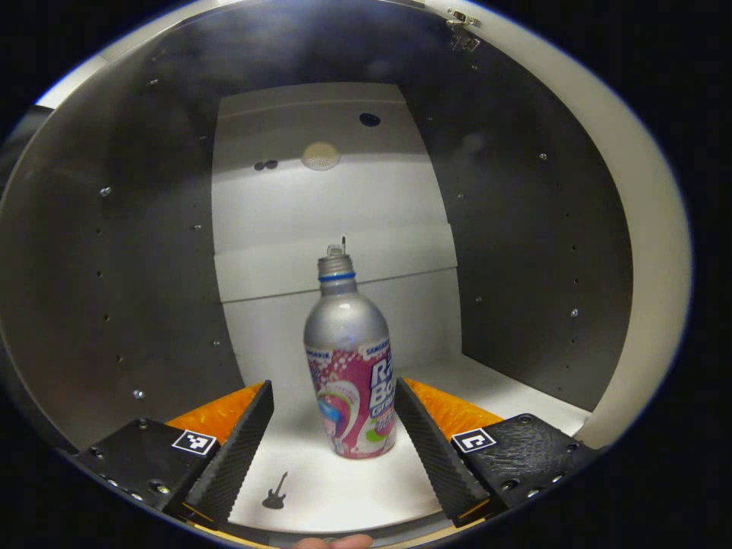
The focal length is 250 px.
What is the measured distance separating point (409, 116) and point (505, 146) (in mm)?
245

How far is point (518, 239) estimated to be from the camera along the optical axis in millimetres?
212

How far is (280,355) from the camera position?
0.305m

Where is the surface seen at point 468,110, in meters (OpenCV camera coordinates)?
(0.131, -0.220, 0.210)

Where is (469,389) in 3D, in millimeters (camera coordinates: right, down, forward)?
(126, 151, 239)

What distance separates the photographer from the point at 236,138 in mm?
291

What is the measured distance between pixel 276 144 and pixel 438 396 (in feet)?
1.303

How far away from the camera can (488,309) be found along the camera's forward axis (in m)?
0.281

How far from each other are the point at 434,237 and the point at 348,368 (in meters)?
0.254

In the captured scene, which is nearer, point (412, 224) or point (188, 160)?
point (188, 160)

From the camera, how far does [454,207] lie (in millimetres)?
319

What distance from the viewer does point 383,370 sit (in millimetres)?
154

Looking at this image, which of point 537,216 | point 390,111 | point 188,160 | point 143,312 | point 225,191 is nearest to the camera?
point 143,312

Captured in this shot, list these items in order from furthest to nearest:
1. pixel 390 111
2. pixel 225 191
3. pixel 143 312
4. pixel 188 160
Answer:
1. pixel 390 111
2. pixel 225 191
3. pixel 188 160
4. pixel 143 312

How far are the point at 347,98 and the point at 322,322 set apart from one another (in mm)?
425

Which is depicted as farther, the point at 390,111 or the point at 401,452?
the point at 390,111

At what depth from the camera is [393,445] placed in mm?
165

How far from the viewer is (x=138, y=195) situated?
125 millimetres

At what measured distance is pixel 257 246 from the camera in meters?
0.302

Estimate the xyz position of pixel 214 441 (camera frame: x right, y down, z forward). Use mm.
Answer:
(-53, 71, 56)

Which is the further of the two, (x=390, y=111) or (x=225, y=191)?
(x=390, y=111)

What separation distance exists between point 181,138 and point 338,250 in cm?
26.6

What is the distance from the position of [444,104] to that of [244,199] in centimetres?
32.6
